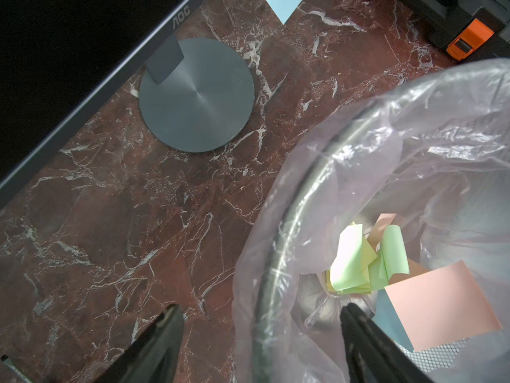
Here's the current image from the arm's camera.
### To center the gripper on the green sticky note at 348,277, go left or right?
I'm going with right.

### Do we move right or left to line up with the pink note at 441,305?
I'd say right.

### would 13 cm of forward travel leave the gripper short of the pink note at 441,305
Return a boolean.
False

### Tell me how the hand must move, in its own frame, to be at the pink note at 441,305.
Shift 16.6 cm right, 8.9 cm down and 6.8 cm forward.

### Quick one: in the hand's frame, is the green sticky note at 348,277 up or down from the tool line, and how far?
Go 11.5 cm down.

